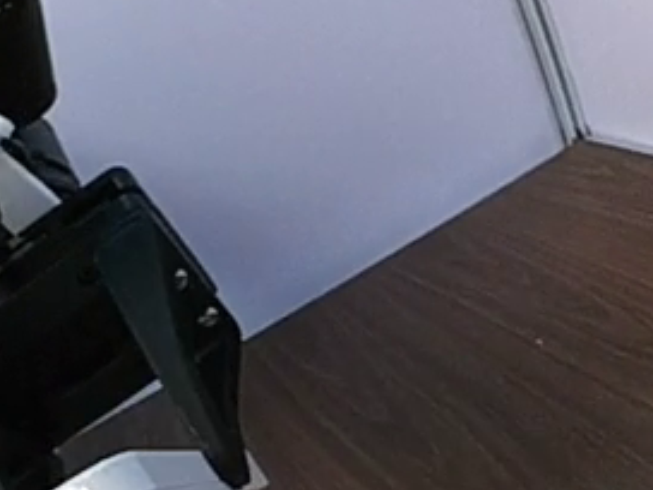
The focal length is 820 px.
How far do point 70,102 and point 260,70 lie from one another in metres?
0.20

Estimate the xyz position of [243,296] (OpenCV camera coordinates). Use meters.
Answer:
(-0.091, 0.057, 0.894)

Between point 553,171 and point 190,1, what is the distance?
1.468ft

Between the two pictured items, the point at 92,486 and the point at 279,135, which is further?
the point at 279,135

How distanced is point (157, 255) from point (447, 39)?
30.43 inches

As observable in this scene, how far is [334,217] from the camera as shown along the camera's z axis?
0.93 m

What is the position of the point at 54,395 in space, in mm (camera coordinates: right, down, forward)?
(-91, 51, 260)

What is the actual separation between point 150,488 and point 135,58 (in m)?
0.71

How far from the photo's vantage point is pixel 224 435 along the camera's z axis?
0.21 metres

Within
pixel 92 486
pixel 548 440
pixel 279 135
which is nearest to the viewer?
pixel 92 486

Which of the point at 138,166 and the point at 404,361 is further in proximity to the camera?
the point at 138,166

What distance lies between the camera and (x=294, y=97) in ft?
2.88

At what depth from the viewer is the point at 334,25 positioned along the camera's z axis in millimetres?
877

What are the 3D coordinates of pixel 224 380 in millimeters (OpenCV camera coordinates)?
(-30, 40, 238)

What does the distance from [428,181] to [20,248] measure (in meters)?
0.76

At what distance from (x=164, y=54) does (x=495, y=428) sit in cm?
49.6

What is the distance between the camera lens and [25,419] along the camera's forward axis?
0.26 meters

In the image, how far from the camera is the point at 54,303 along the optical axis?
0.793ft

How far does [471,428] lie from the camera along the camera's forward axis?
589mm

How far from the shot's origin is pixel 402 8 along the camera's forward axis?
2.967ft

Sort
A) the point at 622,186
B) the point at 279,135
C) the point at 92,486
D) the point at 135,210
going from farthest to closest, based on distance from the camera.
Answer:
the point at 279,135 > the point at 622,186 > the point at 135,210 > the point at 92,486

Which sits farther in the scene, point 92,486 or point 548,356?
point 548,356

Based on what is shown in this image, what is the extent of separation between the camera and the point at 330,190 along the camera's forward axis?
0.92 meters
